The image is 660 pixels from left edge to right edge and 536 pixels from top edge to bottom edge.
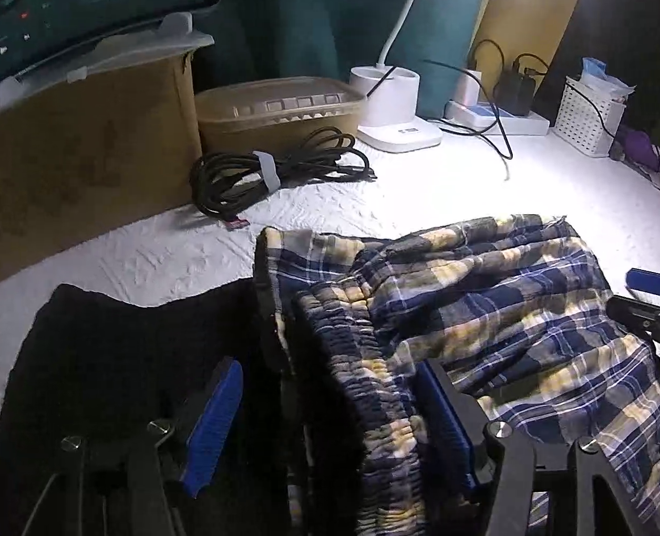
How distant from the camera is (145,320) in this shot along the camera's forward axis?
0.139 metres

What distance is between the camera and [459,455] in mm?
66

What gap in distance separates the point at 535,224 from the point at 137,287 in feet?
0.795

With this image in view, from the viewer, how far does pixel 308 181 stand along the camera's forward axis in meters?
0.263

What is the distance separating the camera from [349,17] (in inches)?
10.68

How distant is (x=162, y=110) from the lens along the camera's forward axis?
0.175m

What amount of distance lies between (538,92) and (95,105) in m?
0.607

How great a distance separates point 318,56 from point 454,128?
0.201 m

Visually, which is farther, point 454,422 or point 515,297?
point 515,297

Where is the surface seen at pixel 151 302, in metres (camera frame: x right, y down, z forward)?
(-0.106, 0.019, 0.170)

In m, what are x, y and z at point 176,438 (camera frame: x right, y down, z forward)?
(-0.039, 0.043, 0.068)

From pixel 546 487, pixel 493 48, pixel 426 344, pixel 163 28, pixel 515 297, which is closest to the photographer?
pixel 546 487

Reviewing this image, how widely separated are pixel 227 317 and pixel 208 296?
2.2 cm

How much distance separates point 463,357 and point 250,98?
0.894 feet

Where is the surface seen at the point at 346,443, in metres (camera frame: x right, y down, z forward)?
(0.005, 0.053, 0.088)

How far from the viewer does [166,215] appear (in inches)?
8.95

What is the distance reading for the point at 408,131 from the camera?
1.096ft

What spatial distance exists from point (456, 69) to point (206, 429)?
0.436 meters

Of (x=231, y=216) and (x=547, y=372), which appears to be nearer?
(x=547, y=372)

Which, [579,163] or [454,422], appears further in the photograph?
[579,163]

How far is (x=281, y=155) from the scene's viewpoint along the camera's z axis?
25.5cm

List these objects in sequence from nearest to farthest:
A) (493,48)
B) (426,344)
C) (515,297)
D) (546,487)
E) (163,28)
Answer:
(546,487) → (426,344) → (515,297) → (163,28) → (493,48)

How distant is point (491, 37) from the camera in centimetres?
33.1
